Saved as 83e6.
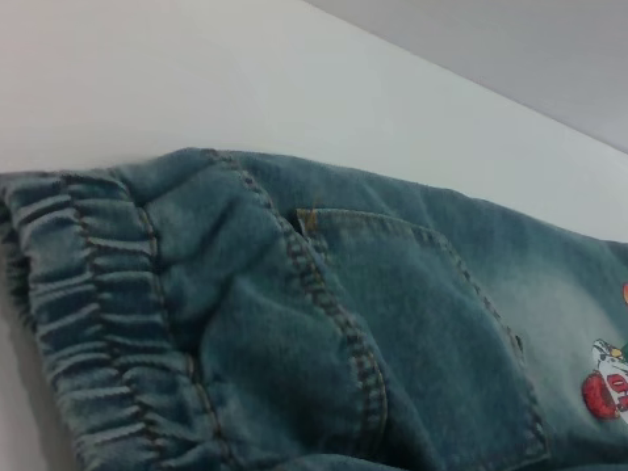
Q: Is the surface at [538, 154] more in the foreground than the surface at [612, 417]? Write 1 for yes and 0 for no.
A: 0
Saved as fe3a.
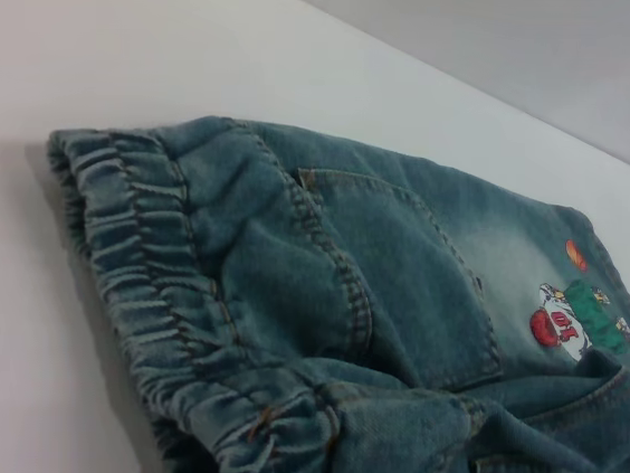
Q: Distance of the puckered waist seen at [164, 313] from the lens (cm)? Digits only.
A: 23.6
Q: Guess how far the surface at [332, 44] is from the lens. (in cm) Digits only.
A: 46.9
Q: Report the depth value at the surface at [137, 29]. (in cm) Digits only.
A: 33.4
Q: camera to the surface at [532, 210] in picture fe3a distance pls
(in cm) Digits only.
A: 54.8
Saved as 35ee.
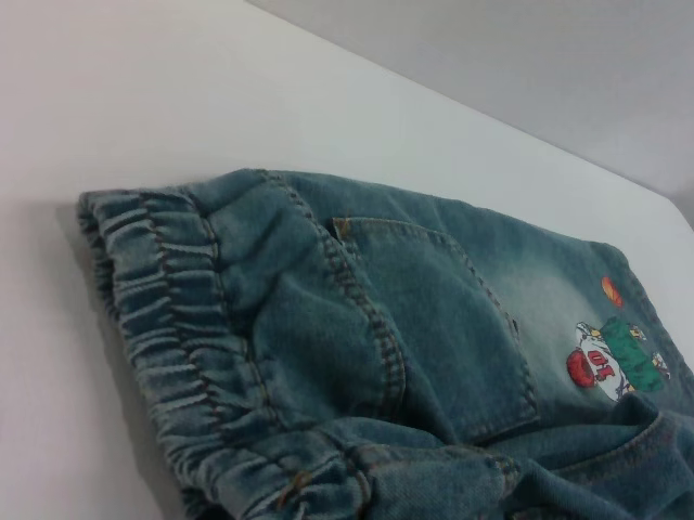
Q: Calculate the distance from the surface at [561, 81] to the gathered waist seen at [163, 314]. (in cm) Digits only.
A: 44.5
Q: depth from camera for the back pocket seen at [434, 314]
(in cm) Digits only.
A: 35.8
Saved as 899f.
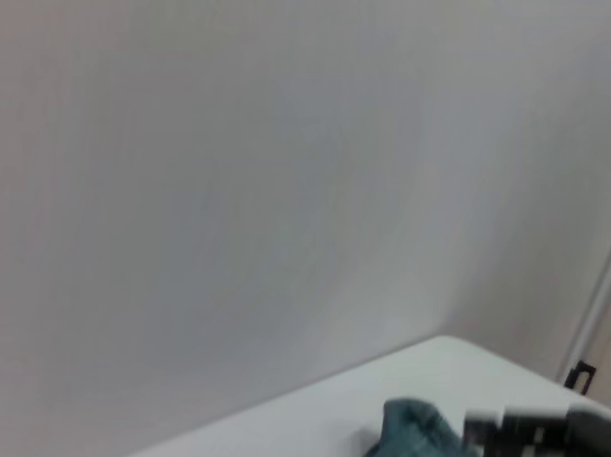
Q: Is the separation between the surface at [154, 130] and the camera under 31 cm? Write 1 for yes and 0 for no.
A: 0
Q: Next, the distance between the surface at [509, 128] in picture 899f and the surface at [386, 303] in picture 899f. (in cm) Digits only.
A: 21.8
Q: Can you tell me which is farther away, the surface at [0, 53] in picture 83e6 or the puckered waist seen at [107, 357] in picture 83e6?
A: surface at [0, 53] in picture 83e6
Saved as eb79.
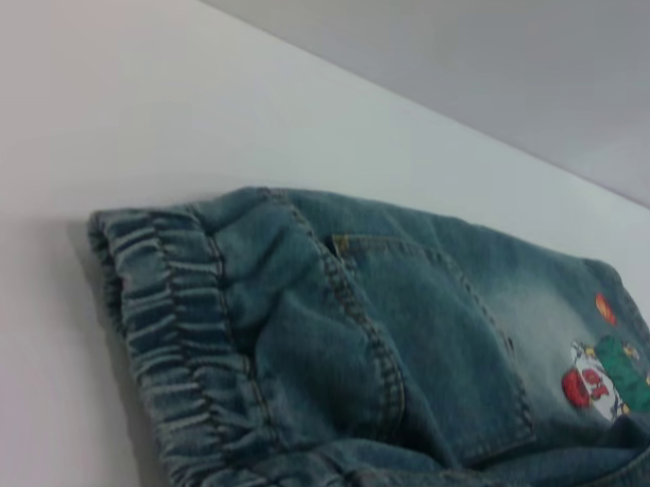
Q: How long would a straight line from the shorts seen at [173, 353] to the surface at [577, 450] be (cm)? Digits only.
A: 20.8
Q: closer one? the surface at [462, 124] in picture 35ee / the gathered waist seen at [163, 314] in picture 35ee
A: gathered waist seen at [163, 314] in picture 35ee
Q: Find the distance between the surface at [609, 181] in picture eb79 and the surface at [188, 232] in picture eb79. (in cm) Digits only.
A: 61.1
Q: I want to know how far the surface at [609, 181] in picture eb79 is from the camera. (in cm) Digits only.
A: 73.7
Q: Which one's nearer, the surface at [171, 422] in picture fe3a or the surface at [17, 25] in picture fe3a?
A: surface at [171, 422] in picture fe3a
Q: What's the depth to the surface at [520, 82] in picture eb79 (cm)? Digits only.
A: 52.9
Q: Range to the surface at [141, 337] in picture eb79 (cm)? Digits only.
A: 22.6
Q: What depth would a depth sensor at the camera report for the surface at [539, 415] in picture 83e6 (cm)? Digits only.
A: 38.7
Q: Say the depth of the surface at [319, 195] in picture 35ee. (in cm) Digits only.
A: 33.8
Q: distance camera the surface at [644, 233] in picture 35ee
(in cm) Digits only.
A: 72.4
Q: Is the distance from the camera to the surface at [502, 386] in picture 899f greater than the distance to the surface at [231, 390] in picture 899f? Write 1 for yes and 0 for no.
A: 1
